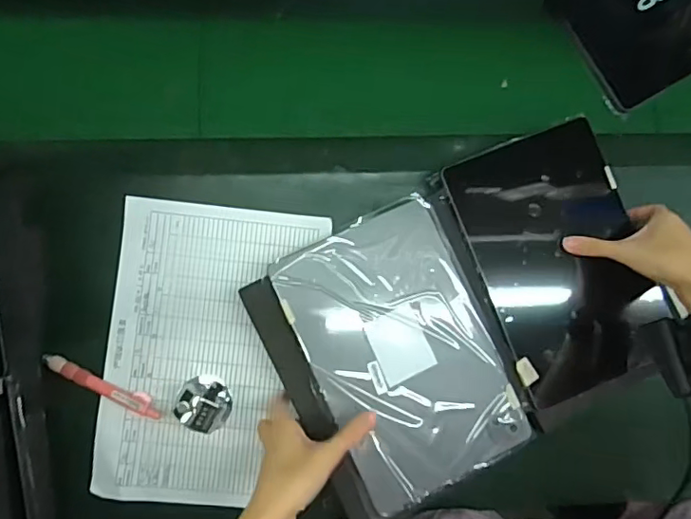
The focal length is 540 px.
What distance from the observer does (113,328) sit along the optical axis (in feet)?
1.751

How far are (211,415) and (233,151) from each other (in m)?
0.263

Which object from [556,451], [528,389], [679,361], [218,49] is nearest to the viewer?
[679,361]

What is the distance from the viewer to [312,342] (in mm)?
505

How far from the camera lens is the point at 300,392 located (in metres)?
0.504

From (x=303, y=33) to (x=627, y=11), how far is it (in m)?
0.411

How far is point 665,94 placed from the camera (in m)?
0.626

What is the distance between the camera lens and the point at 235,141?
55.8 cm

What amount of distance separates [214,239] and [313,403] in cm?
19.6

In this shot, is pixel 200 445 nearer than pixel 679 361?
No

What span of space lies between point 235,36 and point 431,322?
50.0 centimetres

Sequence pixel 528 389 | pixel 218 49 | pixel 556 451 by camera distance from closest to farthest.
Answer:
pixel 528 389, pixel 556 451, pixel 218 49

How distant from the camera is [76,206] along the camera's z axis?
1.714 feet

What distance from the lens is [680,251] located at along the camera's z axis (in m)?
0.496

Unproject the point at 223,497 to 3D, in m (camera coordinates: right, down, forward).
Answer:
(-0.122, 0.236, 0.530)

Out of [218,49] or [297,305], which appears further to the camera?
[218,49]

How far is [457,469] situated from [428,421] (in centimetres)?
5.1

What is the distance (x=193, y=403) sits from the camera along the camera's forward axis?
1.588 ft

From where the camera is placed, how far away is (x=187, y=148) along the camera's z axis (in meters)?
0.548

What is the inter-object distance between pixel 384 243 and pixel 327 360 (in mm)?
123

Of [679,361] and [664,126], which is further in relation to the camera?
[664,126]

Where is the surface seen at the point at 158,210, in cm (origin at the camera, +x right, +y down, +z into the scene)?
(-19.0, -4.9, 54.7)

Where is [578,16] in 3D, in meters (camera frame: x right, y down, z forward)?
(0.268, -0.280, 0.634)
